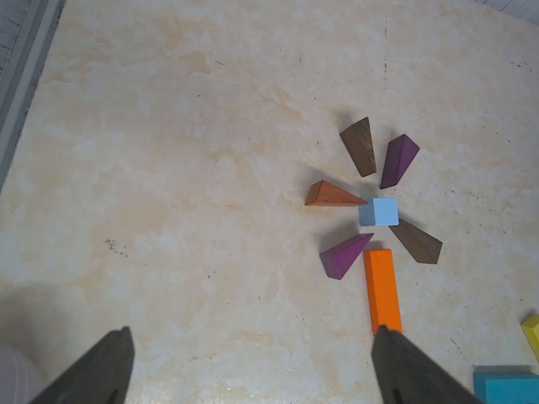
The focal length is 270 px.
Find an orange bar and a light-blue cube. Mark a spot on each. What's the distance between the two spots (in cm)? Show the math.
Orange bar: at (379, 267), depth ≈ 30.8 cm
Light-blue cube: at (379, 212), depth ≈ 30.2 cm
Offset in the image plane ≈ 5.9 cm
Depth offset = 30.8 − 30.2 = 0.6 cm
Straight-line distance = √(offset in the image plane² + depth offset²) = √(5.9² + 0.6²) = 5.9 cm
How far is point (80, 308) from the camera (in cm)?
25.8
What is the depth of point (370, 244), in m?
0.325
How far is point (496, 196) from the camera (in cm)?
37.1
